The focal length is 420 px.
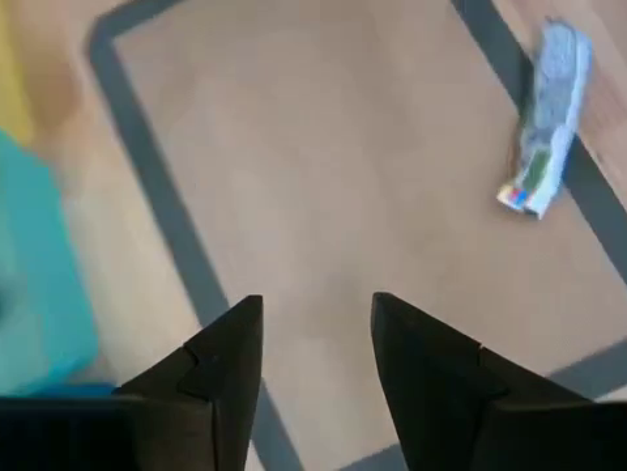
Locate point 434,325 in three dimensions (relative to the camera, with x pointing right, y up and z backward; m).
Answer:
(0.024, -0.018, -0.087)

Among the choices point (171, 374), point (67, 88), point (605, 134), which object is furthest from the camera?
point (67, 88)

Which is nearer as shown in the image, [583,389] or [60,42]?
[583,389]

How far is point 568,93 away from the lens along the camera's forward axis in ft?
0.900

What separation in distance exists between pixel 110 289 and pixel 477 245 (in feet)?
0.887

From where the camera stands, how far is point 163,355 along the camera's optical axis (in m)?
0.303

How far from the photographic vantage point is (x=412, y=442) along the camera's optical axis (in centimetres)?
8.7

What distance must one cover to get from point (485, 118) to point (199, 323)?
0.252 metres

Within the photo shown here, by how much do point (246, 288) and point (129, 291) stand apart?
0.299 feet

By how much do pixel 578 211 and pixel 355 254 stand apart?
15.0 cm

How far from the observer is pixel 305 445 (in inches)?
11.27

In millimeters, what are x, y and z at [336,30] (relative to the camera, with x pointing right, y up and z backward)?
(17, 156, -326)

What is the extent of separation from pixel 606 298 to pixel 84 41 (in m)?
0.440

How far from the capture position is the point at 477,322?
0.948 ft

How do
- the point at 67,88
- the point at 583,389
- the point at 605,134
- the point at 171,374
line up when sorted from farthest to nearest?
the point at 67,88
the point at 605,134
the point at 583,389
the point at 171,374

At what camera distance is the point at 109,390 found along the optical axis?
0.293 m

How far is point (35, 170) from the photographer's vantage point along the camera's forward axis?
293 millimetres

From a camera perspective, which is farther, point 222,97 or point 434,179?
point 222,97

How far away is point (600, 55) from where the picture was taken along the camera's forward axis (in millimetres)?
308

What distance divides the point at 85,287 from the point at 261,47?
0.232 meters

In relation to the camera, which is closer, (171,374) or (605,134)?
(171,374)

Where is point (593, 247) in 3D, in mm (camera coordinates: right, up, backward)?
(183, -8, -290)

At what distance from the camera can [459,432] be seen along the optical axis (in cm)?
6.8
